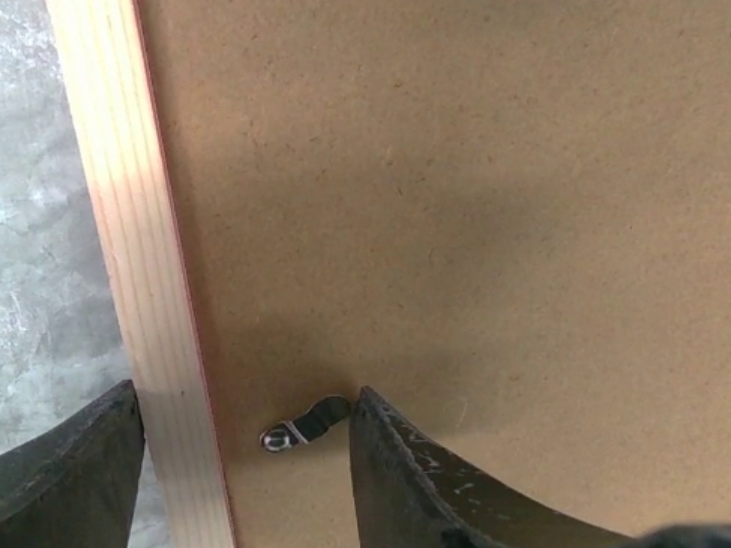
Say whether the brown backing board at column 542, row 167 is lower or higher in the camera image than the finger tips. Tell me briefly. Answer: In the camera image, the brown backing board at column 542, row 167 appears higher than the finger tips.
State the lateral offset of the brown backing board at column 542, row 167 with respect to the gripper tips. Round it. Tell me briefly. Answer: Roughly 6 centimeters to the right for the brown backing board at column 542, row 167.
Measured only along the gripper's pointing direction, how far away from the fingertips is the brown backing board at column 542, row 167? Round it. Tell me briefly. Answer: Around 3 centimeters forward.
